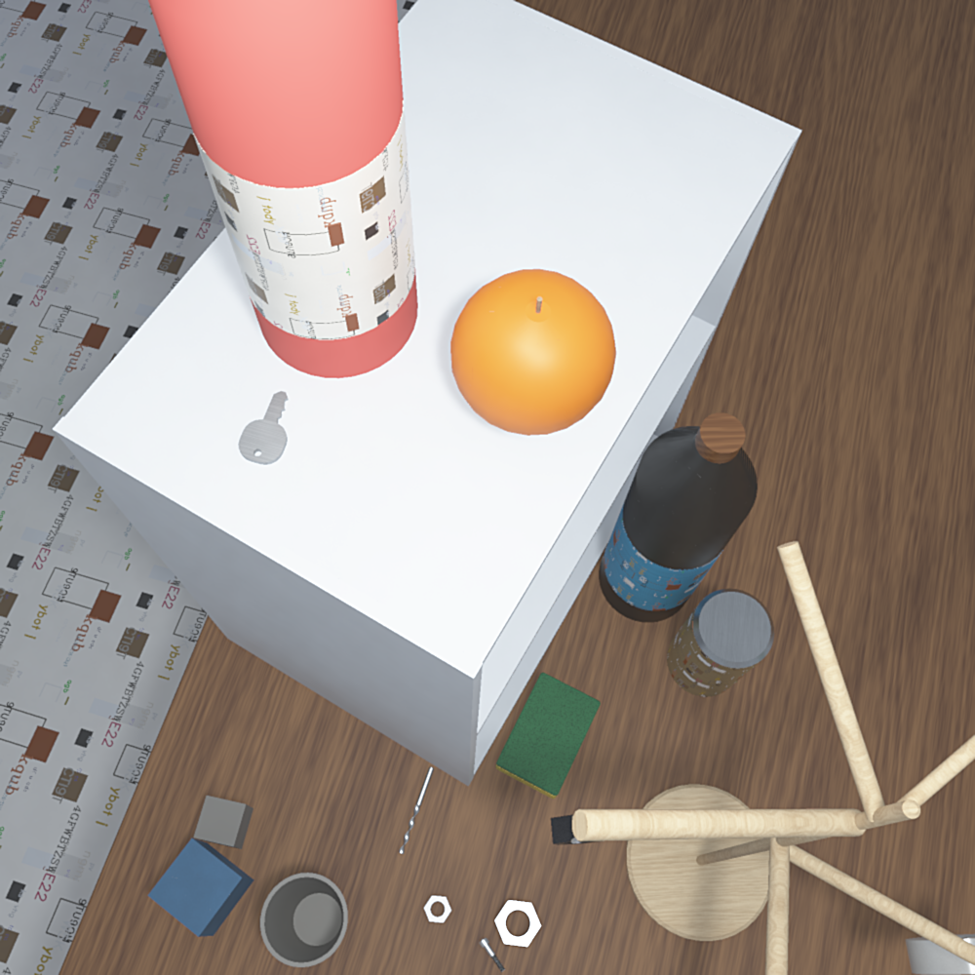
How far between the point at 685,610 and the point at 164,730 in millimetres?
482

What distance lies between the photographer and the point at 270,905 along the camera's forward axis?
77.6 centimetres

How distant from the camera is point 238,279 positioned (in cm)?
57.2

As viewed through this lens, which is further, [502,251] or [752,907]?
[752,907]

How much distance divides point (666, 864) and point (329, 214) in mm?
641

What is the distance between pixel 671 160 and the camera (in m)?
0.611

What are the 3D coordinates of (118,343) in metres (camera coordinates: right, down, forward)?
(-0.684, -0.267, 1.896)

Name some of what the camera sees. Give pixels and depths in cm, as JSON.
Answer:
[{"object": "block", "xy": [201, 888], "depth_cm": 80.1}]

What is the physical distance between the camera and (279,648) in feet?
2.600

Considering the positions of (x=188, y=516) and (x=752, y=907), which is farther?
(x=752, y=907)

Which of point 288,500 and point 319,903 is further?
point 319,903

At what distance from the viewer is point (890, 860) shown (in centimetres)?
87.0

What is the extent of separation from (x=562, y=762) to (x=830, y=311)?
55.9cm

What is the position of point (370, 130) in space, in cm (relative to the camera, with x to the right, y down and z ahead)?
(-4.6, -13.9, 39.7)

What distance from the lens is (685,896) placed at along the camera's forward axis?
2.764 feet

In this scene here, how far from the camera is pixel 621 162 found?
610 mm

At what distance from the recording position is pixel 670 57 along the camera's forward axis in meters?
1.216

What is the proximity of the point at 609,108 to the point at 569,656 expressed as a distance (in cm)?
49.3
